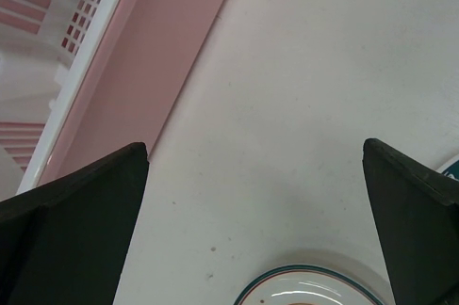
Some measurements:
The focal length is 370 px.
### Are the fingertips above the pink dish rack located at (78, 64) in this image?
No.

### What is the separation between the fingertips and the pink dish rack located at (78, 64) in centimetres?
21.0 centimeters.

